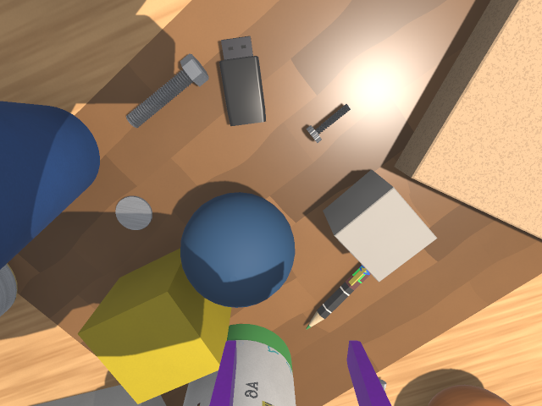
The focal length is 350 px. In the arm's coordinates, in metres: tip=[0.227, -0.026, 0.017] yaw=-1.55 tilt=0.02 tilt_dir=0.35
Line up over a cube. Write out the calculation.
Cube: at (377, 225)
Where the gripper would land: (283, 263)
Offset right in the image: about 0.044 m
Offset up in the image: about 0.016 m
Image right, in the arm's axes = (cos(yaw), sin(yaw)) = (cos(-1.55), sin(-1.55)) = (0.021, -1.000)
Image up, in the arm's axes = (-sin(yaw), cos(yaw)) = (1.000, 0.021)
Move = offset right * image right + offset up * image up = 0.044 * (0.021, -1.000) + 0.016 * (1.000, 0.021) = (0.017, -0.044) m
New position = tip + move = (0.227, -0.026) + (0.017, -0.044) = (0.244, -0.070) m
Length of the move = sqrt(0.017^2 + (-0.044)^2) = 0.047 m
Lined up before the move (within 0.02 m)? 0.047 >= 0.02, so no
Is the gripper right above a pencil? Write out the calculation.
Pencil: at (340, 295)
Where the gripper would land: (283, 263)
Offset right in the image: about 0.037 m
Offset up in the image: about -0.042 m
Image right, in the arm's axes = (cos(yaw), sin(yaw)) = (cos(-1.55), sin(-1.55)) = (0.021, -1.000)
Image up, in the arm's axes = (-sin(yaw), cos(yaw)) = (1.000, 0.021)
Move = offset right * image right + offset up * image up = 0.037 * (0.021, -1.000) + (-0.042) * (1.000, 0.021) = (-0.041, -0.038) m
New position = tip + move = (0.227, -0.026) + (-0.041, -0.038) = (0.186, -0.064) m
Length of the move = sqrt((-0.041)^2 + (-0.038)^2) = 0.056 m
Lined up (within 0.02 m)? 0.056 >= 0.02, so no
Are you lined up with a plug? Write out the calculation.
Plug: at (242, 82)
Where the gripper would land: (283, 263)
Offset right in the image: about -0.020 m
Offset up in the image: about 0.077 m
Image right, in the arm's axes = (cos(yaw), sin(yaw)) = (cos(-1.55), sin(-1.55)) = (0.021, -1.000)
Image up, in the arm's axes = (-sin(yaw), cos(yaw)) = (1.000, 0.021)
Move = offset right * image right + offset up * image up = -0.020 * (0.021, -1.000) + 0.077 * (1.000, 0.021) = (0.077, 0.022) m
New position = tip + move = (0.227, -0.026) + (0.077, 0.022) = (0.304, -0.004) m
Length of the move = sqrt(0.077^2 + 0.022^2) = 0.080 m
Lined up (within 0.02 m)? 0.080 >= 0.02, so no
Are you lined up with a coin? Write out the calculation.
Coin: at (134, 212)
Where the gripper would land: (283, 263)
Offset right in the image: about -0.082 m
Offset up in the image: about 0.007 m
Image right, in the arm's axes = (cos(yaw), sin(yaw)) = (cos(-1.55), sin(-1.55)) = (0.021, -1.000)
Image up, in the arm's axes = (-sin(yaw), cos(yaw)) = (1.000, 0.021)
Move = offset right * image right + offset up * image up = -0.082 * (0.021, -1.000) + 0.007 * (1.000, 0.021) = (0.005, 0.082) m
New position = tip + move = (0.227, -0.026) + (0.005, 0.082) = (0.232, 0.056) m
Length of the move = sqrt(0.005^2 + 0.082^2) = 0.082 m
Lined up (within 0.02 m)? 0.082 >= 0.02, so no
